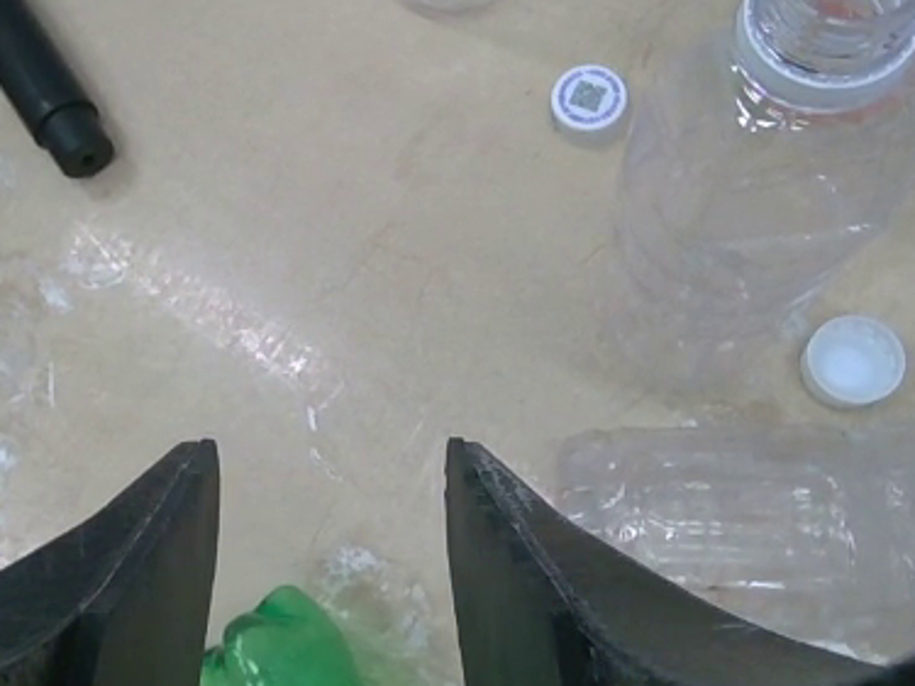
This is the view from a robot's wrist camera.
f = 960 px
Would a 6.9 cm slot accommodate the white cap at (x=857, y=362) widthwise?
yes
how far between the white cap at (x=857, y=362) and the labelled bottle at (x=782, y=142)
roughly 17.4 cm
